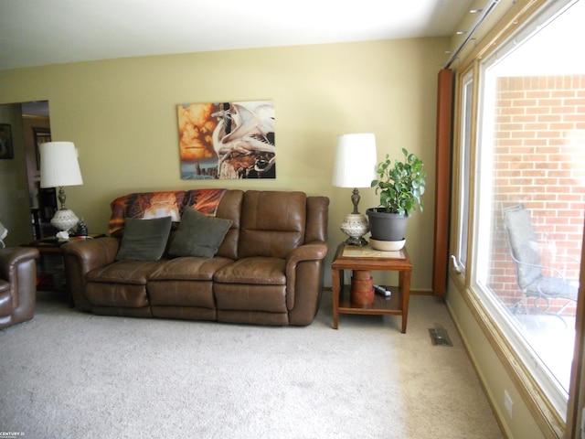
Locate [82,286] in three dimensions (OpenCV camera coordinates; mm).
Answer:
(-1753, 561, 3109)

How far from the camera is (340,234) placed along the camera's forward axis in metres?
3.67

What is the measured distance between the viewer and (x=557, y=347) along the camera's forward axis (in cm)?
154

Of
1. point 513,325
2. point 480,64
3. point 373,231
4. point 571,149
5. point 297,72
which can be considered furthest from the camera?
point 297,72

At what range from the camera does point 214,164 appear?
12.5ft

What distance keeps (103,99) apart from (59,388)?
300 centimetres

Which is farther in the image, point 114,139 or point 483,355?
point 114,139

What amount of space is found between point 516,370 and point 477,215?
3.76 feet

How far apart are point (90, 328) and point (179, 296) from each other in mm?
760

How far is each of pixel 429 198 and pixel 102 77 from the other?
11.7ft

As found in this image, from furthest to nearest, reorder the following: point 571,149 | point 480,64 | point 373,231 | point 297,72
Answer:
point 297,72
point 373,231
point 480,64
point 571,149

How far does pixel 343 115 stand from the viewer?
353 cm

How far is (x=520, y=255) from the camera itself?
1919 mm

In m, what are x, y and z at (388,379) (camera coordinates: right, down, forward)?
(0.56, 0.93, 2.17)

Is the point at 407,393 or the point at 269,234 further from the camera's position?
the point at 269,234

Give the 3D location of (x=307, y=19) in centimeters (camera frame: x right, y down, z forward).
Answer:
(12, -156, 291)

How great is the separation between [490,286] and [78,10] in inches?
136

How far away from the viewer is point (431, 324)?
114 inches

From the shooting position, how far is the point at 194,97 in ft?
12.4

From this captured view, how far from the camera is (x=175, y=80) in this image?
3.80 metres

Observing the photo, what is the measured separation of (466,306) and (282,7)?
248cm

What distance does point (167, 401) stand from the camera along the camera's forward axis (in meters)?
1.99
